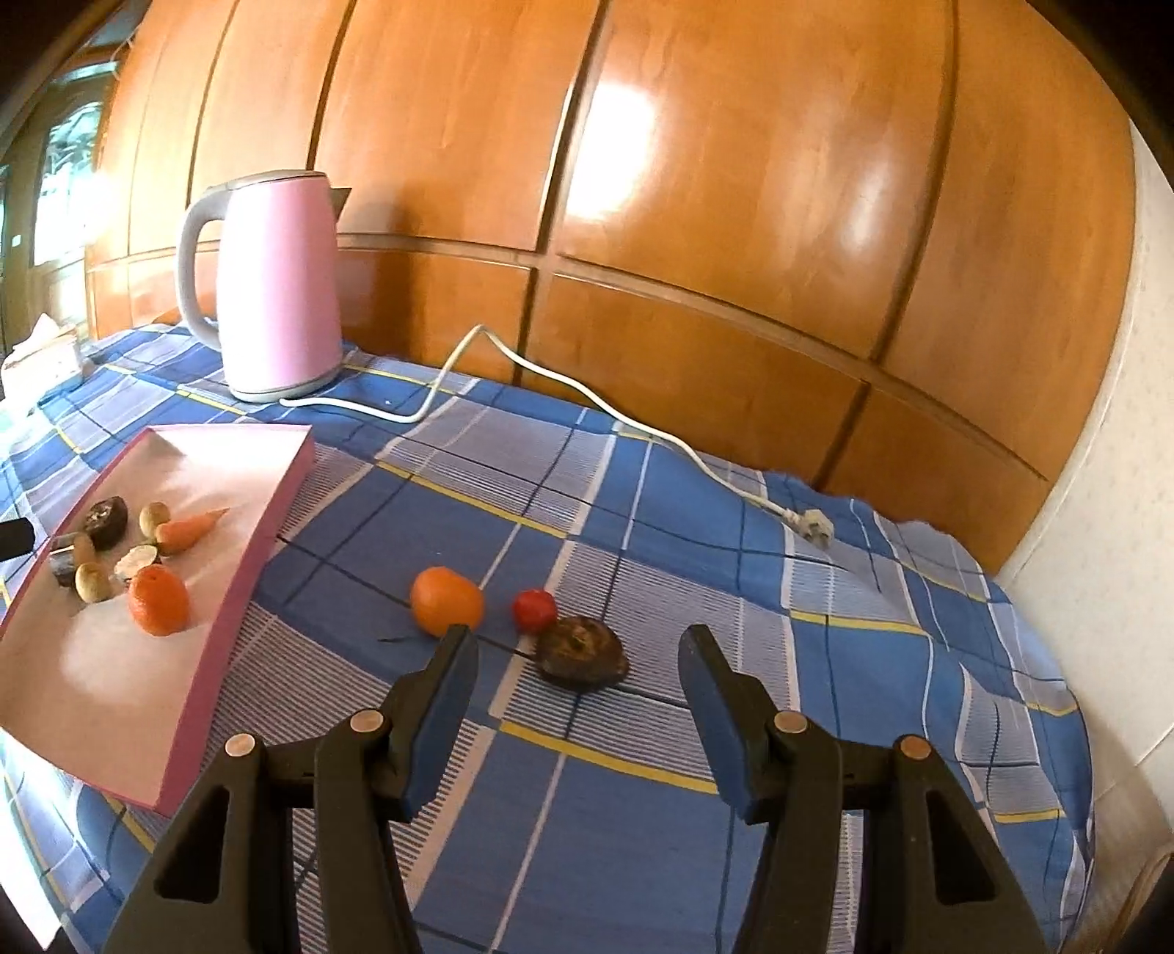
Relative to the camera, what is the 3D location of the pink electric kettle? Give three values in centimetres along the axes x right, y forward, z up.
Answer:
-29.5, 34.3, 17.8
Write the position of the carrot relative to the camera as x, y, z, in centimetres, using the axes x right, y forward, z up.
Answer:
-24.7, 21.7, -1.0
